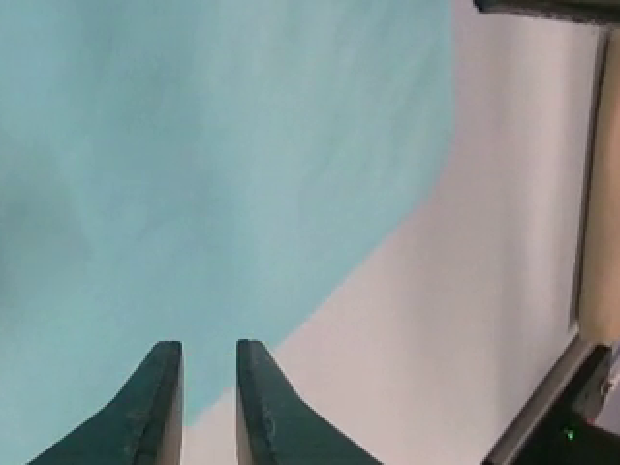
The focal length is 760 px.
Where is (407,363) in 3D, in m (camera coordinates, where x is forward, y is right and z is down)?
(0.357, 0.044, 0.060)

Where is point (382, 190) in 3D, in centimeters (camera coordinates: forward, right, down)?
(27.8, 2.5, -1.5)

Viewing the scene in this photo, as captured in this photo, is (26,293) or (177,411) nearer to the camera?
(177,411)

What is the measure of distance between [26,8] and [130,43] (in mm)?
28

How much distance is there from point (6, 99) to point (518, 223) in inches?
12.65

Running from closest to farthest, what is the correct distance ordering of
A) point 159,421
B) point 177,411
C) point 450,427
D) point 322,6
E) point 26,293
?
point 159,421 < point 177,411 < point 26,293 < point 322,6 < point 450,427

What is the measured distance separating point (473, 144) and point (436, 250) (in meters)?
0.05

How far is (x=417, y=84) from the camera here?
0.28m

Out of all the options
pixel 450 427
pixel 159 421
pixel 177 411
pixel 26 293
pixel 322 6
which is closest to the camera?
pixel 159 421

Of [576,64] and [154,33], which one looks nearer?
[154,33]

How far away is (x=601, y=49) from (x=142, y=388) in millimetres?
410

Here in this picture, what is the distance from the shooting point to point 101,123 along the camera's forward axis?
17.0 cm

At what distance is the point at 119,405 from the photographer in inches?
4.13

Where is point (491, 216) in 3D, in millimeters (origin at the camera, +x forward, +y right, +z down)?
(388, 87, -9)

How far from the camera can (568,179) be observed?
1.537 feet

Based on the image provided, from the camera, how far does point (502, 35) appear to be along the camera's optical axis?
0.34 meters

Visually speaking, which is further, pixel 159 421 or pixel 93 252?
pixel 93 252

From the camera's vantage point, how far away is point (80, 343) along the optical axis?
0.593 ft

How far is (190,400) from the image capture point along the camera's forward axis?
0.22 m

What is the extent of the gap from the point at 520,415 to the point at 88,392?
0.40 metres

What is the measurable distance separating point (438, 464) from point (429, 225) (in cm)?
16.0

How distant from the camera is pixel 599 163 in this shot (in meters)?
0.49

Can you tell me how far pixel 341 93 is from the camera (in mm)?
241
